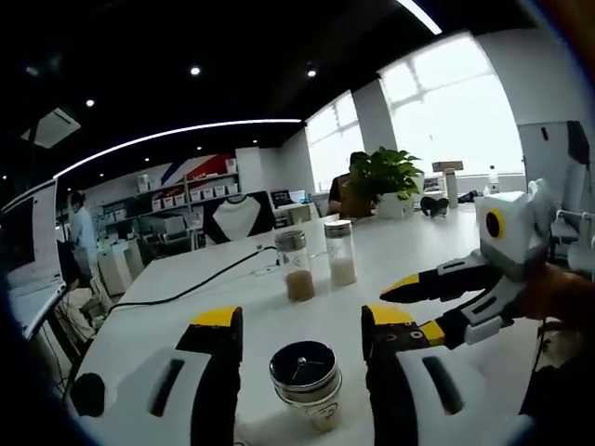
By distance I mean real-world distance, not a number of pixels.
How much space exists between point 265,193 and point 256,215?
15.3cm

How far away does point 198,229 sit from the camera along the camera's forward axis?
287.8cm

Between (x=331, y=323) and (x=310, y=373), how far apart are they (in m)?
0.182

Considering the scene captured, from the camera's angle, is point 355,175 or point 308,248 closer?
point 308,248

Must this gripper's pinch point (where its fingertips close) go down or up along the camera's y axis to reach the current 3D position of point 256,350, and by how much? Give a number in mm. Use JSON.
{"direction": "down", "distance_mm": 122}

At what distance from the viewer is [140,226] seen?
102.62 inches

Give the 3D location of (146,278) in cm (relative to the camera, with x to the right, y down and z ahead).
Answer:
(-59.8, 21.3, 54.1)

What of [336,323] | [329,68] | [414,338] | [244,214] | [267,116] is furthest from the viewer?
[267,116]

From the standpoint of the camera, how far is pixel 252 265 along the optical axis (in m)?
0.583

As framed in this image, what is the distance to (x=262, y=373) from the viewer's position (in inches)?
6.89

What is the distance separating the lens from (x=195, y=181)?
14.360ft

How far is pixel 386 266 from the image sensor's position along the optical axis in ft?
1.352

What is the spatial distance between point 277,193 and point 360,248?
3.020m

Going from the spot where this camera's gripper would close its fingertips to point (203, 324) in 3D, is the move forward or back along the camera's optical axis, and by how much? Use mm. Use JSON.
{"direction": "back", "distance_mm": 47}

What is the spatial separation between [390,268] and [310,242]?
0.393 m

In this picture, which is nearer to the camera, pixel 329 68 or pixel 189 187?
pixel 329 68

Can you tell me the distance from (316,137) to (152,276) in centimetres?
417.1

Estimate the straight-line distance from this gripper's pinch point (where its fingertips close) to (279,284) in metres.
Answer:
0.314

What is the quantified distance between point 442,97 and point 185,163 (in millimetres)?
5598

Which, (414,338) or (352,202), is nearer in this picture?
(414,338)

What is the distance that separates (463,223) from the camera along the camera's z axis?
565 mm

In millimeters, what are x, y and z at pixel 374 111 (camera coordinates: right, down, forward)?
(1073, -1705, 2522)

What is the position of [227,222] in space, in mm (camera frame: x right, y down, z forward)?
(-485, 2, 1171)

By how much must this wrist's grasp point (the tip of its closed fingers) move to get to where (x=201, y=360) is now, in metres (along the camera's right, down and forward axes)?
(-0.034, -0.002, -0.076)

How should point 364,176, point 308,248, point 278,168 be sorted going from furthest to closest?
point 278,168, point 364,176, point 308,248

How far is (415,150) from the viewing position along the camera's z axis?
7.234 ft

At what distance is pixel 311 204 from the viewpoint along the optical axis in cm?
349.1
